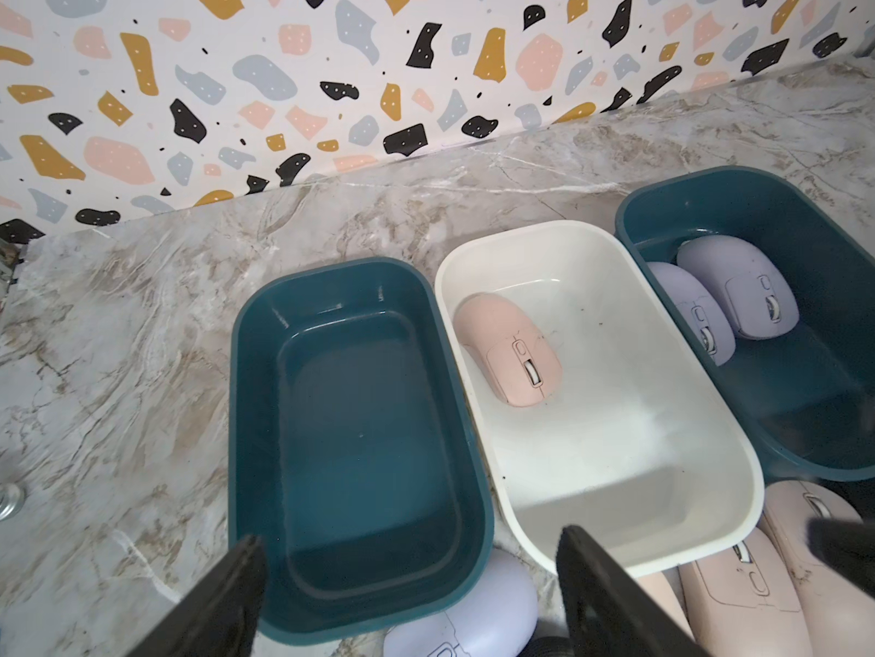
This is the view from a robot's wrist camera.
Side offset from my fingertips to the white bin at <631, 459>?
right by 7.1 inches
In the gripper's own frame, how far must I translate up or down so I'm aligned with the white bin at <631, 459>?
down by 4.8 inches
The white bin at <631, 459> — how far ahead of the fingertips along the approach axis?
about 6.3 inches
